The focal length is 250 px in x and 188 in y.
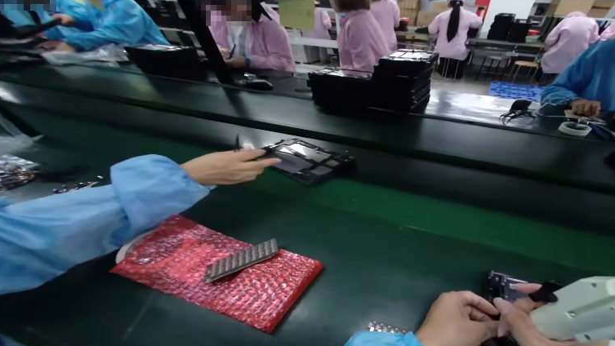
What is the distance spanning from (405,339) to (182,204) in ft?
1.327

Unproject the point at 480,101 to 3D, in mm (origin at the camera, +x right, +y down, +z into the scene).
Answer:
(696, -402, 936)

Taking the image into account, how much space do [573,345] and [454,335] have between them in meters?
0.103

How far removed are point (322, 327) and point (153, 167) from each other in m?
0.380

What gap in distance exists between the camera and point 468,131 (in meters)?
0.907

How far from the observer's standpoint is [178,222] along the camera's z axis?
477mm

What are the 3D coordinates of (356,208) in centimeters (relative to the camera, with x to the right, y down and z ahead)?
(9.6, 9.2, 49.8)

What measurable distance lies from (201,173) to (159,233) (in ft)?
0.452

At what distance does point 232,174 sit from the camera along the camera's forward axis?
0.508 m

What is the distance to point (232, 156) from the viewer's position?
0.497 meters

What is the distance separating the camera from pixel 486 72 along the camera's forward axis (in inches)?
128.75

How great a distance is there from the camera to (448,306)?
233 millimetres

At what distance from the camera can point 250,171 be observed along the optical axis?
0.518 m

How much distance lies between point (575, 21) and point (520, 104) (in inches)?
105.14

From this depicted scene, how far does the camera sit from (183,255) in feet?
1.512

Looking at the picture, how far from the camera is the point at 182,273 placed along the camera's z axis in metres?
0.438

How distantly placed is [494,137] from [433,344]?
93.6 centimetres

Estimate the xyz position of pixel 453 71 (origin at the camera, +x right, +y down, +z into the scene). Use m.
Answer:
(2.029, -1.931, 3.391)
